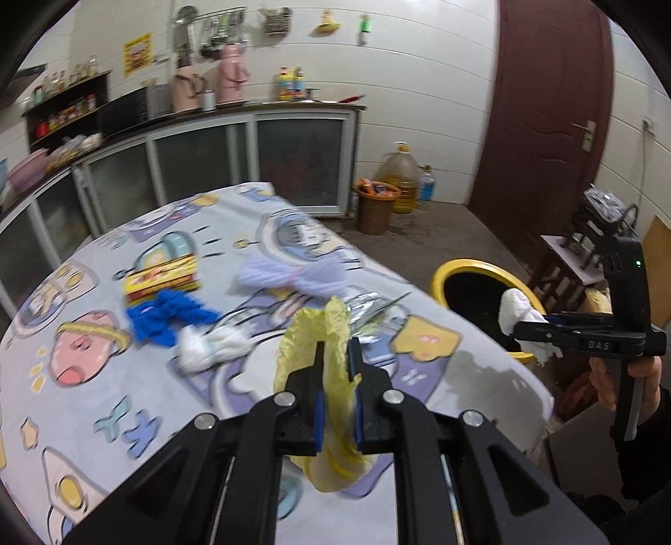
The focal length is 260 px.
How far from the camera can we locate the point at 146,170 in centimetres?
102.8

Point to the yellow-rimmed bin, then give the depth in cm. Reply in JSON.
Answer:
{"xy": [456, 268], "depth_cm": 51.1}

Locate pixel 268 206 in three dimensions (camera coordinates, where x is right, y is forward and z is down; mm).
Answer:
(-150, 545, -176)

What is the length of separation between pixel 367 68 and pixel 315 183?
96.0cm

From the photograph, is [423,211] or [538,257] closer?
[538,257]

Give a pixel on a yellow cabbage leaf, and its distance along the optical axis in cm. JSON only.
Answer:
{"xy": [331, 330], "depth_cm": 11.3}

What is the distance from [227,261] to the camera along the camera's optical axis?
39.4 cm

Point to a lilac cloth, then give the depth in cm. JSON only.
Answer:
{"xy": [289, 276], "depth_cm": 33.5}

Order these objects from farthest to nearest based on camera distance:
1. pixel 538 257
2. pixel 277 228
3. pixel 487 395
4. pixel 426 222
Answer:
pixel 426 222 > pixel 538 257 > pixel 277 228 > pixel 487 395

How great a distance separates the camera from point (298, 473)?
182 mm

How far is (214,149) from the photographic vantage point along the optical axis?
1050 millimetres

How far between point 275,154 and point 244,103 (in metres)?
0.541

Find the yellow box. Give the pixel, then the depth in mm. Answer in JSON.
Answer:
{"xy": [161, 278], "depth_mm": 306}

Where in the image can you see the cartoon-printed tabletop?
[84, 377]

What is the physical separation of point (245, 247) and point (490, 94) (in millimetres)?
2198

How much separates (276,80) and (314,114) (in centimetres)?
64.0

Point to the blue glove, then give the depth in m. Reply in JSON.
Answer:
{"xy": [167, 315], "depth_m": 0.274}

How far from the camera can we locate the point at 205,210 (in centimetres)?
51.8

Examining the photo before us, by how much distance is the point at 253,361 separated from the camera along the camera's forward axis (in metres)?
0.270

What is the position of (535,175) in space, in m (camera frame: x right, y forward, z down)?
(1.281, 1.164, -0.701)

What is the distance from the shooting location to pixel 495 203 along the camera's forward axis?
1.631 metres

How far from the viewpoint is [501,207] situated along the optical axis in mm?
1565

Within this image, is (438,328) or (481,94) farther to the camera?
(481,94)
